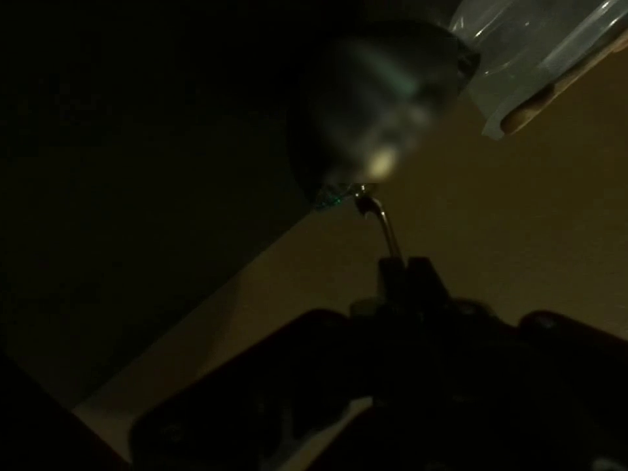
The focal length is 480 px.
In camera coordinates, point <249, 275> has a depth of 58 centimeters.
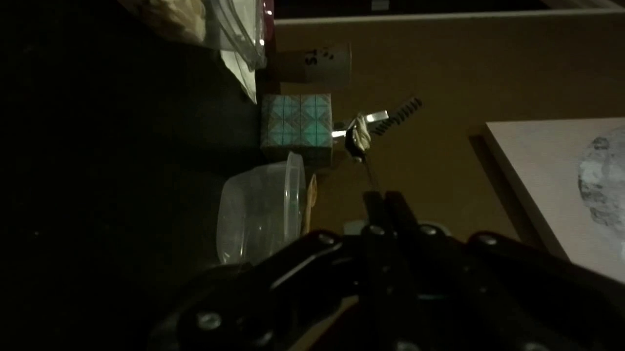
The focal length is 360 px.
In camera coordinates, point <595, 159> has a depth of 78 centimeters.
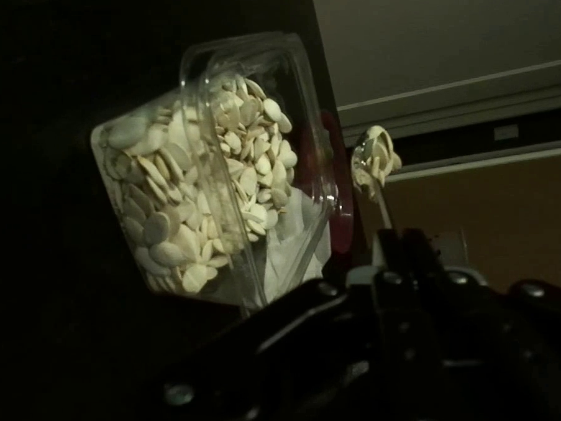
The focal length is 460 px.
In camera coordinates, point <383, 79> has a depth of 216 centimeters.
